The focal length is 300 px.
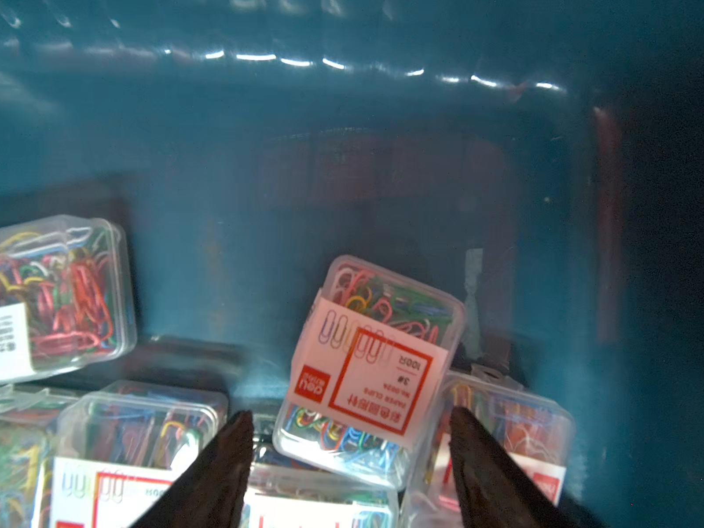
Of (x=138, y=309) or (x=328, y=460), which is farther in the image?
(x=138, y=309)

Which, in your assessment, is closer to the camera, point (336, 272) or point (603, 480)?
point (336, 272)

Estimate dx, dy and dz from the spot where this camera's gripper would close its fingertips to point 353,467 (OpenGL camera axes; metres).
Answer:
(-0.001, -0.019, -0.010)

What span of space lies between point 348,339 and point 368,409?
24mm

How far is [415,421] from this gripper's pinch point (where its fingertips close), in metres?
0.024

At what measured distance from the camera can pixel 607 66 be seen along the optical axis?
0.357 ft

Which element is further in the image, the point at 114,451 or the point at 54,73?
the point at 54,73

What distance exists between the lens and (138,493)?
105 mm

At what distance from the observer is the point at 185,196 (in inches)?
5.12

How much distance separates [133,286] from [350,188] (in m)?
0.103

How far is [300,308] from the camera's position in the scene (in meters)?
0.131

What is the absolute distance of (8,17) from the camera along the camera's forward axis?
0.117m

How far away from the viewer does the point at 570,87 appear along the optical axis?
0.120 meters

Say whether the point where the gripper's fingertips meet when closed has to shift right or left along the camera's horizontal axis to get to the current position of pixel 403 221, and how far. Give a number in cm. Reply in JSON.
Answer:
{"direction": "right", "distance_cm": 2.2}

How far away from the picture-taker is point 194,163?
5.11 inches

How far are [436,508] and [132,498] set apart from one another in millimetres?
104

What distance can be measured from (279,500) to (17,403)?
10.2 cm

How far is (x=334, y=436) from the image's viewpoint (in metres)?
0.106

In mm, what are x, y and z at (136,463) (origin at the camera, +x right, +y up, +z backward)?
(-76, -65, -106)

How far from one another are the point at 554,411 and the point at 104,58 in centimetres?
23.0

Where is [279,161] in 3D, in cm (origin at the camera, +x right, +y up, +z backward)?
(-3.2, 4.3, -13.0)

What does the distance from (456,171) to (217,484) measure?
0.131m

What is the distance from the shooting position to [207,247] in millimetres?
130

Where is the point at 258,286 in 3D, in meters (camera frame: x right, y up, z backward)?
(-0.041, -0.009, -0.131)

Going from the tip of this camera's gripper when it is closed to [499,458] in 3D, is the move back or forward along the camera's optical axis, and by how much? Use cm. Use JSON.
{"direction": "back", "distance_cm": 2.2}
